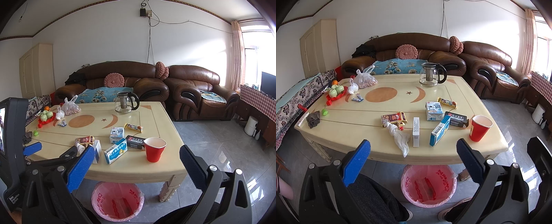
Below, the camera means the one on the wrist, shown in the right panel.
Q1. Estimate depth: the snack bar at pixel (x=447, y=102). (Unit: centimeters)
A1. 51.7 cm or so.

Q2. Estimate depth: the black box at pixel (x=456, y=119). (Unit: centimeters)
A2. 41.1 cm or so.

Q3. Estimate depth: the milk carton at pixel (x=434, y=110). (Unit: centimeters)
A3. 43.2 cm or so.

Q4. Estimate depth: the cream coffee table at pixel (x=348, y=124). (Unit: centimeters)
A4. 42.8 cm or so.

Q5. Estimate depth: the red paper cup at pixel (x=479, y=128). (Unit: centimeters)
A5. 30.5 cm or so.

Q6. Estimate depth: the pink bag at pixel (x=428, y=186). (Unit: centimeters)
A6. 58.1 cm or so.

